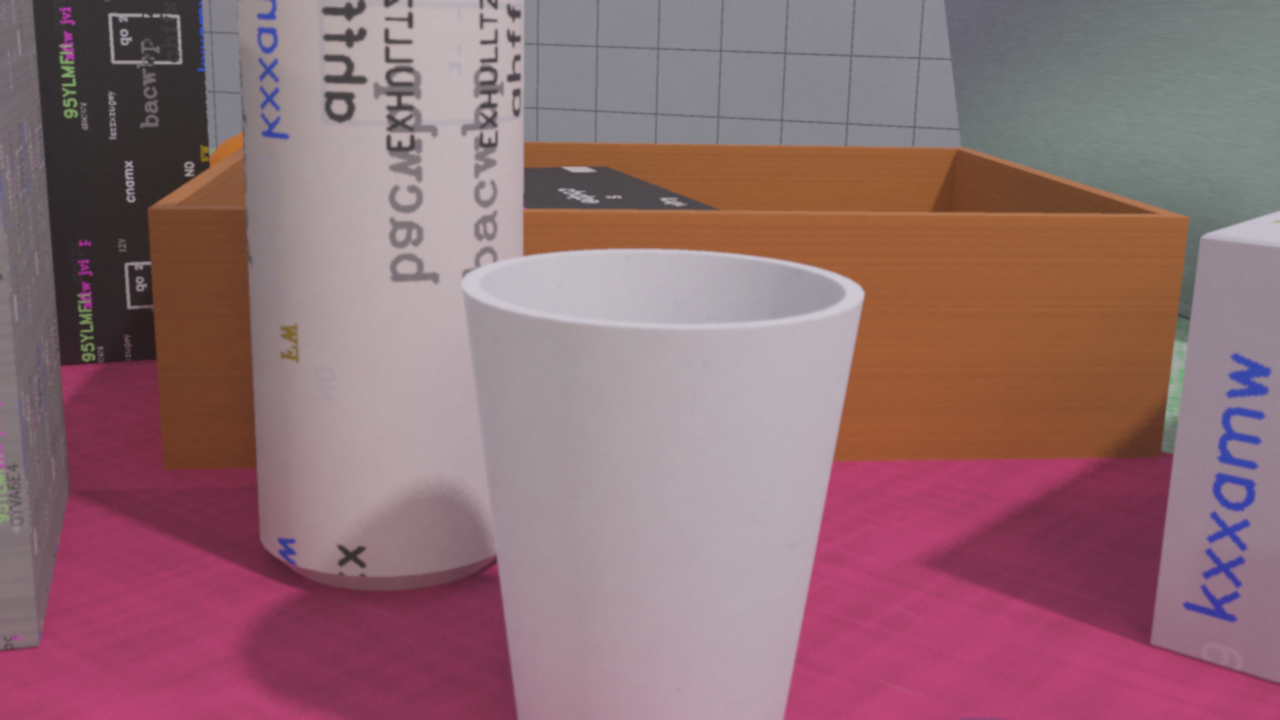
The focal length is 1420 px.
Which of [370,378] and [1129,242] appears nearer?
[370,378]

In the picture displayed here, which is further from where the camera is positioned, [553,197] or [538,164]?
[538,164]

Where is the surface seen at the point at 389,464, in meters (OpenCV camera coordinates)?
(-0.055, 0.023, 0.316)

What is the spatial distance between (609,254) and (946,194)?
0.369 m

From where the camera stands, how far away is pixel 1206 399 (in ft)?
0.961

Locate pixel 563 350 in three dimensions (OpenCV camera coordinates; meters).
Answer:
(-0.012, -0.001, 0.219)

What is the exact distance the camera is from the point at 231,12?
118.9 cm

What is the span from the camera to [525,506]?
0.235 m

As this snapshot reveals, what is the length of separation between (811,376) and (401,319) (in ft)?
0.373

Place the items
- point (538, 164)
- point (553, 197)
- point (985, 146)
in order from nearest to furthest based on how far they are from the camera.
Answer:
point (553, 197) → point (538, 164) → point (985, 146)

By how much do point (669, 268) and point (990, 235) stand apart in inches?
6.75

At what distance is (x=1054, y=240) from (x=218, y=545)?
0.822ft

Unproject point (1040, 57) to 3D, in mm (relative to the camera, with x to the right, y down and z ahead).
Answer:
(203, -153, 722)

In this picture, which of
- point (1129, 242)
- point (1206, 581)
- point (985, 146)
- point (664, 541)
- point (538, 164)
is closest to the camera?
point (664, 541)

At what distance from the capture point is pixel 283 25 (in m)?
0.296

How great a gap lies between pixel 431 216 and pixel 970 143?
1.923 feet

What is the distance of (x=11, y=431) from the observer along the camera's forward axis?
0.284 metres

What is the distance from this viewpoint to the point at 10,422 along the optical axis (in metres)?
0.283

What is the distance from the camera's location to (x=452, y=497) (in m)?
0.323

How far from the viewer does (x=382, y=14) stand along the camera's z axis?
11.49 inches

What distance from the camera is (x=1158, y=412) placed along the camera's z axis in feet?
1.438

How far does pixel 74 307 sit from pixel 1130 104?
45.7 centimetres
